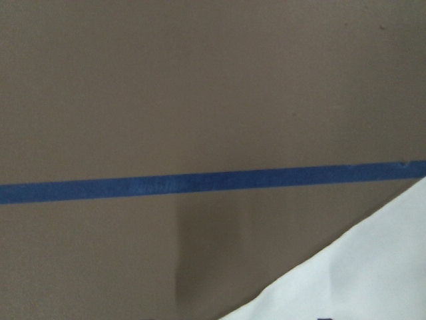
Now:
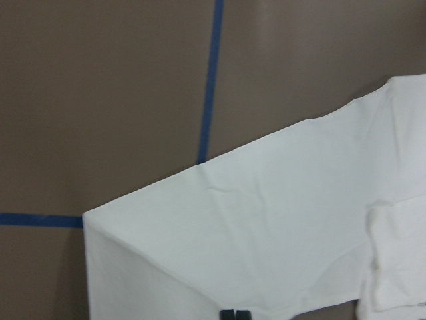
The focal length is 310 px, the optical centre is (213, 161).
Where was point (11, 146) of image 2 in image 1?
[353, 63]
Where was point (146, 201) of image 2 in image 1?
out of view
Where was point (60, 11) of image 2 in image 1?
out of view
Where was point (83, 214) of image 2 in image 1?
out of view
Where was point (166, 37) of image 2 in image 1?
out of view
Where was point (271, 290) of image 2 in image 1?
out of view
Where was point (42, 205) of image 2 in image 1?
[406, 146]
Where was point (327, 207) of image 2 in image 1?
out of view
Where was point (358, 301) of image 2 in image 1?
out of view
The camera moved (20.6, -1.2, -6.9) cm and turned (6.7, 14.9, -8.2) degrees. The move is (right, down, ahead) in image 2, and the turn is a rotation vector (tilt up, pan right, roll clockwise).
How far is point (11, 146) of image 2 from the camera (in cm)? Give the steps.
Same point in image 1: (353, 63)
Lens distortion: small
Corrected for the turn = (353, 63) rotated by (-6.7, -14.9, 8.2) degrees = (271, 121)
Shift in x = 271 - 11 = 260 px
Pixels from centre = 271 - 213 = 58 px
Depth = (focal length * move right - pixels from centre * move ahead) / shift = (310 * 20.6 - 58 * (-6.9)) / 260 = (6386 - (-400.2)) / 260 = 6786.2 / 260 = 26.1 cm
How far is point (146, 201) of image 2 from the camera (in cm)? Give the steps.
Same point in image 1: out of view, so can't triangulate
Estimated depth ~ 29.1 cm
